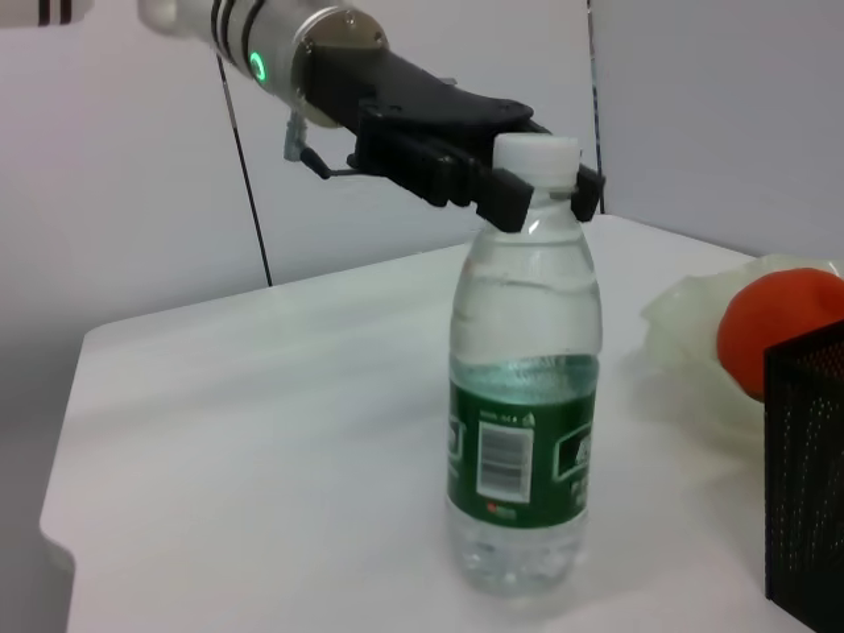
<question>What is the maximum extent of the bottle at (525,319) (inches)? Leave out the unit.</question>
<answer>7.8</answer>
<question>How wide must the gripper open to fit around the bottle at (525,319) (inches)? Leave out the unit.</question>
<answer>2.3</answer>
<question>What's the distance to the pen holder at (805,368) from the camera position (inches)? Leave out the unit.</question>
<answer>10.6</answer>
